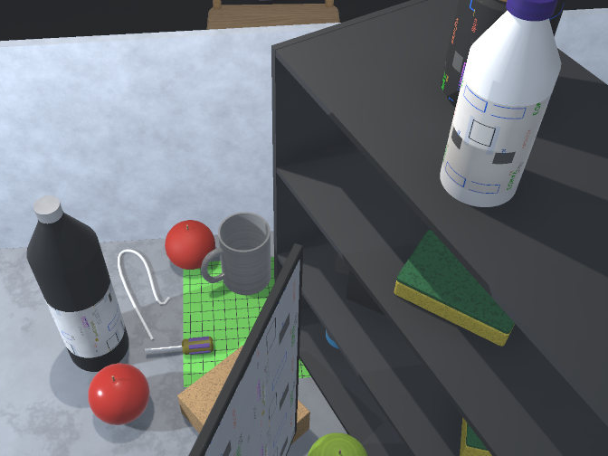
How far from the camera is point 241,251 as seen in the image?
102.0cm

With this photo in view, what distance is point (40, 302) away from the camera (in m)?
1.083

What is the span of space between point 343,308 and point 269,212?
2.683 feet

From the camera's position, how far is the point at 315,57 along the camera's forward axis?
687mm

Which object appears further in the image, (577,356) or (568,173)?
(568,173)

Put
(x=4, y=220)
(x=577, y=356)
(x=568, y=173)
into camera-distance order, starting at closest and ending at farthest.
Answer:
(x=577, y=356)
(x=568, y=173)
(x=4, y=220)

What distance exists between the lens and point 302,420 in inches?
36.17

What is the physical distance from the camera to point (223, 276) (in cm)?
108.8

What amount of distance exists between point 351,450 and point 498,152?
488mm

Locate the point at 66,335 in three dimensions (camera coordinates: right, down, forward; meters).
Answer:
(-0.322, 0.146, 0.941)

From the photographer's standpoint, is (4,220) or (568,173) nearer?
(568,173)

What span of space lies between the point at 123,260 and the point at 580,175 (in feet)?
2.516

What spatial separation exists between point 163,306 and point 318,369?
0.264 metres

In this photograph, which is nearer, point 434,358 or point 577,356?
point 577,356

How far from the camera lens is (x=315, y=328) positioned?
1057 millimetres

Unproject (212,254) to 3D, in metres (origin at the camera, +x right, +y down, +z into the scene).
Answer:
(-0.136, 0.040, 1.035)

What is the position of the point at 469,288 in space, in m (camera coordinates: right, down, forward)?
(0.157, 0.057, 0.677)

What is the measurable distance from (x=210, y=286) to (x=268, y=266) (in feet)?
0.338

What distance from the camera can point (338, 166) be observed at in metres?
0.821

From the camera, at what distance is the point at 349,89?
2.152 feet

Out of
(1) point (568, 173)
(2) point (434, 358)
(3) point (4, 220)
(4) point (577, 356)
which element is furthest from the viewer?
(3) point (4, 220)

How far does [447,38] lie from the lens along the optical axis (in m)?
0.711

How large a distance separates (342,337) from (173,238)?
35.9cm
